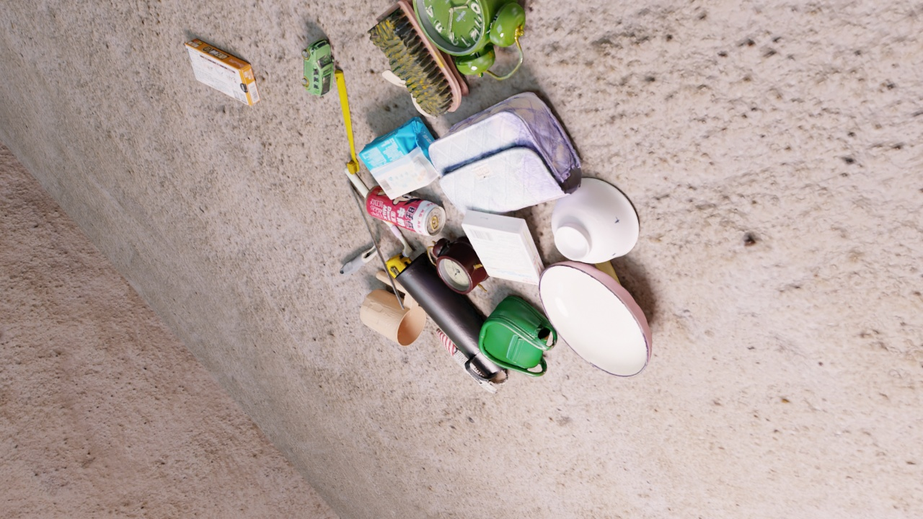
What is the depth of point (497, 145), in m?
0.814
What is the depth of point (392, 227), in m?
1.141
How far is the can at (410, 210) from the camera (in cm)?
106.7
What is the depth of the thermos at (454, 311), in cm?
114.8
